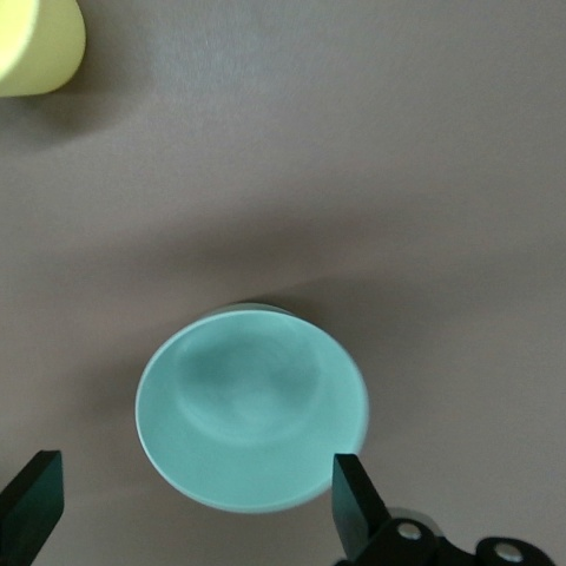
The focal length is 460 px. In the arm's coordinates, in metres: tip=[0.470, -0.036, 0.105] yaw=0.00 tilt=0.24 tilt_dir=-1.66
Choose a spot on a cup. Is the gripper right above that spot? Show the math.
Cup: pixel (250, 397)
Where the gripper would land: (215, 332)
Gap right in the image ≈ 0.021 m
Gap up in the image ≈ -0.046 m
Image right, in the arm's axes = (cos(yaw), sin(yaw)) = (cos(0.00), sin(0.00)) = (1.000, 0.000)
Image up, in the arm's axes = (-sin(yaw), cos(yaw)) = (0.000, 1.000)
Move = gap right × image right + gap up × image up = 0.021 × (1.000, 0.000) + (-0.046) × (0.000, 1.000) = (0.021, -0.046) m
New position = tip + move = (0.470, -0.036) + (0.021, -0.046) = (0.491, -0.082) m
Length of the move = √(0.021² + (-0.046)²) = 0.051 m
Lined up (within 0.02 m)? 0.051 ≥ 0.02, so no
